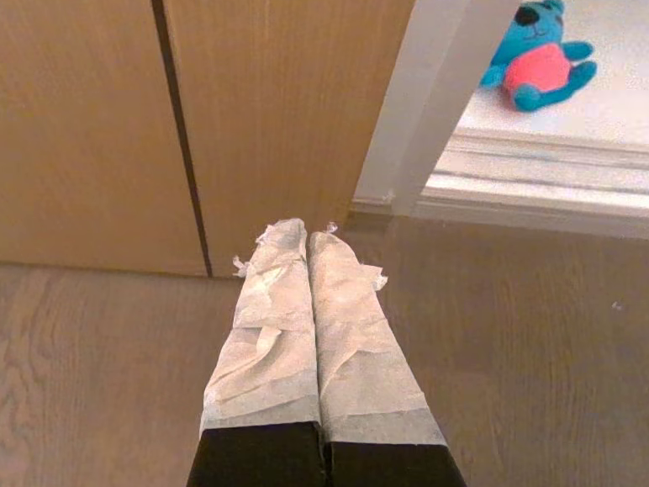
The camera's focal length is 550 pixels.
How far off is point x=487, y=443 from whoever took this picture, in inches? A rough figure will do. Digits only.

28

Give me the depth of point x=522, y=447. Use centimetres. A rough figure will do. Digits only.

72

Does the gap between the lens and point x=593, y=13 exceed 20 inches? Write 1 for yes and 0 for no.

1

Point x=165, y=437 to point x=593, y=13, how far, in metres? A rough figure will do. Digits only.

0.92

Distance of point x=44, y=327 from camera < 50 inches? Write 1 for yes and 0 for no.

1

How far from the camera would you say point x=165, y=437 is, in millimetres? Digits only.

660

